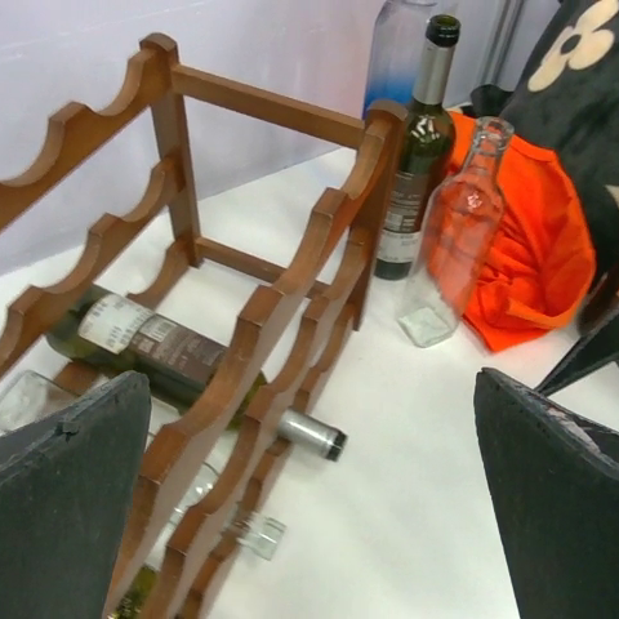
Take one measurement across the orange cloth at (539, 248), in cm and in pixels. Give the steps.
True span ~ 20.7 cm
Opposite edges: (517, 343), (560, 165)
Span in pixels = sqrt((560 - 517)**2 + (343 - 165)**2) = 183 px
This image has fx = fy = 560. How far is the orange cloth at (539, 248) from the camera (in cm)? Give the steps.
Distance from the camera = focal length * true span / span in pixels = 560 * 20.7 / 183 = 63.3 cm
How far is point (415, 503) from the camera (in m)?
0.50
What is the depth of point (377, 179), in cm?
45.9
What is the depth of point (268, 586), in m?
0.45
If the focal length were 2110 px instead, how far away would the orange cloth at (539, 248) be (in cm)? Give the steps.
Distance from the camera = focal length * true span / span in pixels = 2110 * 20.7 / 183 = 238.7 cm
